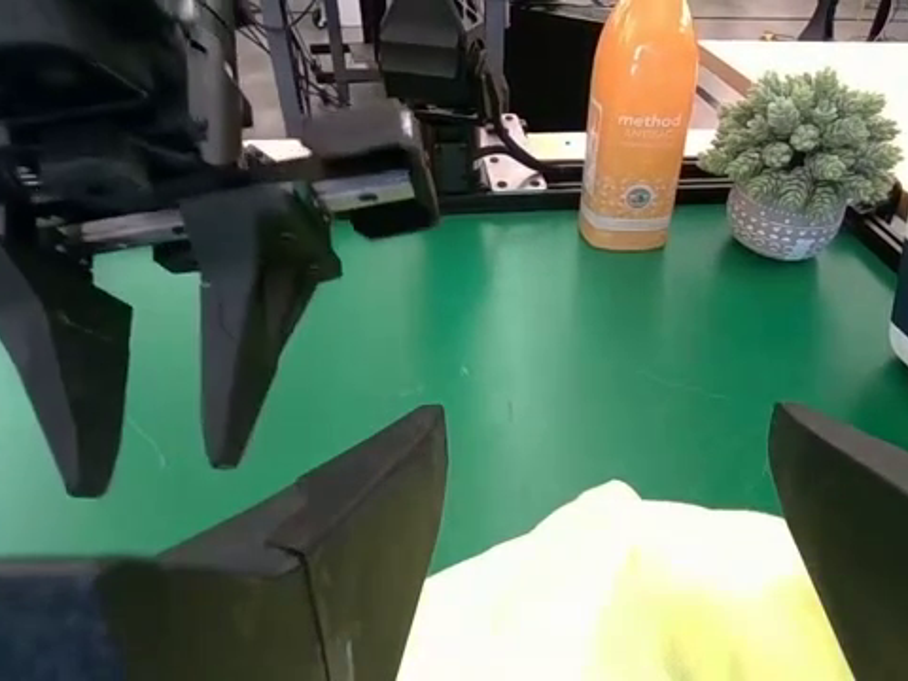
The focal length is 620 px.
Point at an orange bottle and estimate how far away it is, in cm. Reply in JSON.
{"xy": [646, 65], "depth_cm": 43.0}
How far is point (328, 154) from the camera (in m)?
0.178
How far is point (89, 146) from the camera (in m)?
0.174
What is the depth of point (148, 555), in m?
0.288
